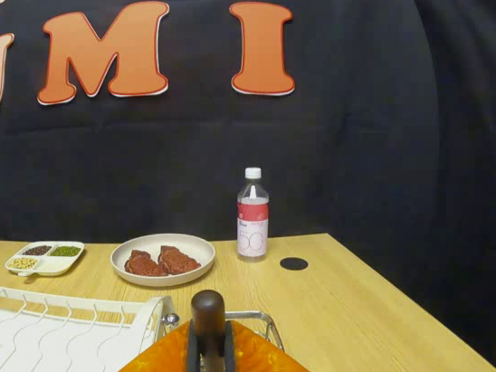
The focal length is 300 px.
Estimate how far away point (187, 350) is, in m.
0.11
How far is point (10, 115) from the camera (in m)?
0.61
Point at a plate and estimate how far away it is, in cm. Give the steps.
Position in the image: (194, 246)
Edges: (112, 265), (214, 255)
Apparent size = sqrt((214 - 112)**2 + (265 - 255)**2) = 102 px
Physical size ~ 18.5 cm
Depth = focal length * physical size / apparent size = 300 * 18.5 / 102 = 54.4 cm
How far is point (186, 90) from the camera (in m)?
0.61
